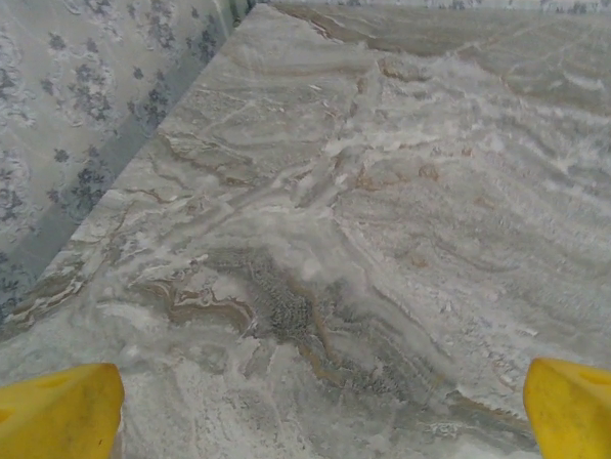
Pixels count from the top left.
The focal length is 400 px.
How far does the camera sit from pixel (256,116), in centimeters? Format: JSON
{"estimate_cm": 34.5}
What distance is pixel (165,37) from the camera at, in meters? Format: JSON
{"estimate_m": 0.406}
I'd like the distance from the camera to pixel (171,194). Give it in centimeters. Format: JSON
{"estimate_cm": 30.3}
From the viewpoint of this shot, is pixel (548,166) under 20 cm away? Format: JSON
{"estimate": false}
